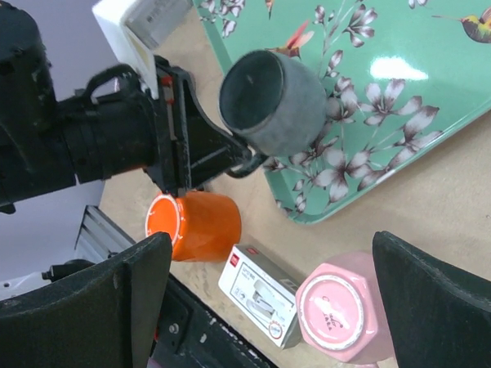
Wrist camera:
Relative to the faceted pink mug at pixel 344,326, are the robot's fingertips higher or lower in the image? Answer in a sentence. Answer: The robot's fingertips are higher in the image.
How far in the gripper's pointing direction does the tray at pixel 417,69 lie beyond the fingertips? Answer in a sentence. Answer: Along the gripper's pointing direction, the tray at pixel 417,69 lies ahead of the fingertips by 0.210 m.
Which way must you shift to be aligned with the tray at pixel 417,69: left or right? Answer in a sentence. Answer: Relative to my fingers, the tray at pixel 417,69 is on my right.
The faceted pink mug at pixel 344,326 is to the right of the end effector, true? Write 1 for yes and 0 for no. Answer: 1
